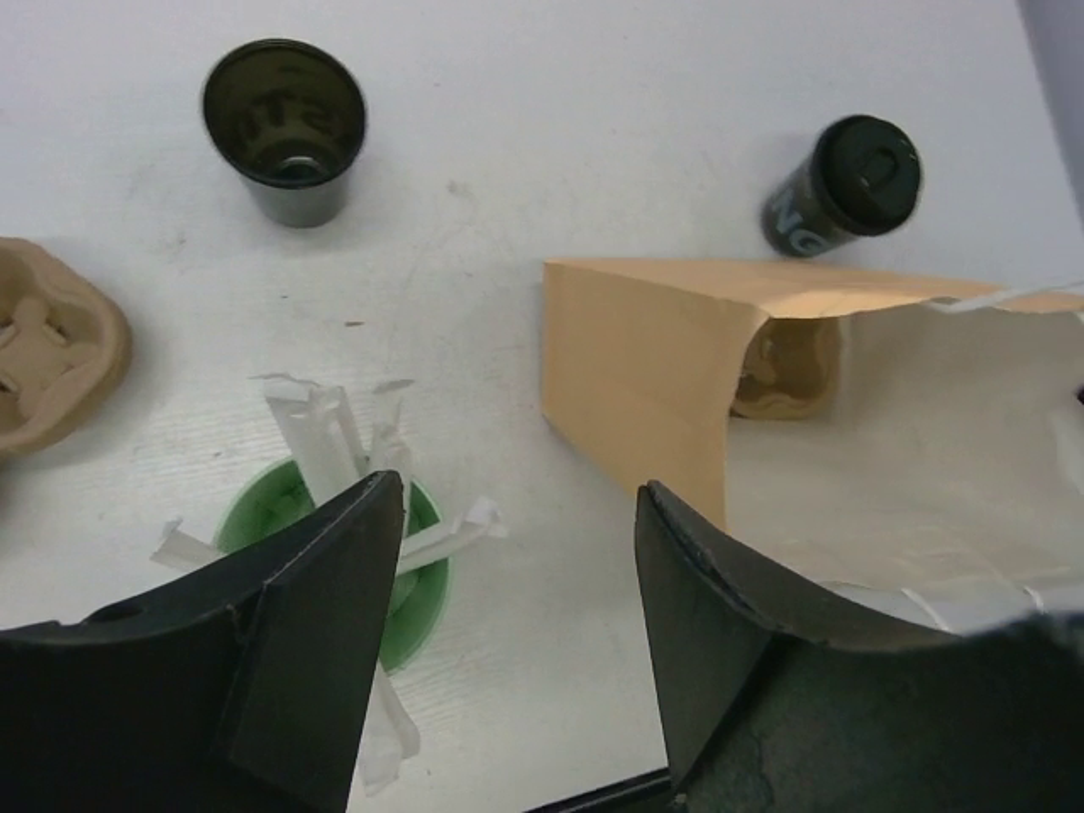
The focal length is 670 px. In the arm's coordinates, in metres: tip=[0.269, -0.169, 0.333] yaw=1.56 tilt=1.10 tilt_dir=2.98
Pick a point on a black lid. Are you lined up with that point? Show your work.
Black lid: pixel (871, 170)
Where the gripper would land if it went straight down: (433, 517)
Error right in the picture ≈ 0.301 m
Error up in the picture ≈ 0.248 m
Picture right, in the arm's axes = (cos(yaw), sin(yaw)) = (cos(1.56), sin(1.56)) = (0.011, 1.000)
Picture up, in the arm's axes = (-sin(yaw), cos(yaw)) = (-1.000, 0.011)
Move = error right × picture right + error up × picture up = 0.301 × (0.011, 1.000) + 0.248 × (-1.000, 0.011) = (-0.245, 0.304) m
New position = tip + move = (0.269, -0.169) + (-0.245, 0.304) = (0.024, 0.135) m
Length of the move = √((-0.245)² + 0.304²) = 0.390 m
Lined up (within 0.02 m)? 0.390 ≥ 0.02, so no
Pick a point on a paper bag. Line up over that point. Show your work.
Paper bag: pixel (656, 329)
Where the gripper would land if it went straight down: (433, 517)
Error right in the picture ≈ 0.091 m
Error up in the picture ≈ 0.083 m
Picture right, in the arm's axes = (cos(yaw), sin(yaw)) = (cos(1.56), sin(1.56)) = (0.011, 1.000)
Picture up, in the arm's axes = (-sin(yaw), cos(yaw)) = (-1.000, 0.011)
Move = error right × picture right + error up × picture up = 0.091 × (0.011, 1.000) + 0.083 × (-1.000, 0.011) = (-0.082, 0.092) m
New position = tip + move = (0.269, -0.169) + (-0.082, 0.092) = (0.187, -0.077) m
Length of the move = √((-0.082)² + 0.092²) = 0.123 m
Lined up before moving (within 0.02 m)? 0.123 ≥ 0.02, so no
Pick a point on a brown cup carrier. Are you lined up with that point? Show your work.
Brown cup carrier: pixel (65, 337)
Where the gripper would land if it went straight down: (433, 517)
Error right in the picture ≈ -0.209 m
Error up in the picture ≈ 0.106 m
Picture right, in the arm's axes = (cos(yaw), sin(yaw)) = (cos(1.56), sin(1.56)) = (0.011, 1.000)
Picture up, in the arm's axes = (-sin(yaw), cos(yaw)) = (-1.000, 0.011)
Move = error right × picture right + error up × picture up = -0.209 × (0.011, 1.000) + 0.106 × (-1.000, 0.011) = (-0.108, -0.208) m
New position = tip + move = (0.269, -0.169) + (-0.108, -0.208) = (0.161, -0.377) m
Length of the move = √((-0.108)² + (-0.208)²) = 0.234 m
Lined up (within 0.02 m)? 0.234 ≥ 0.02, so no
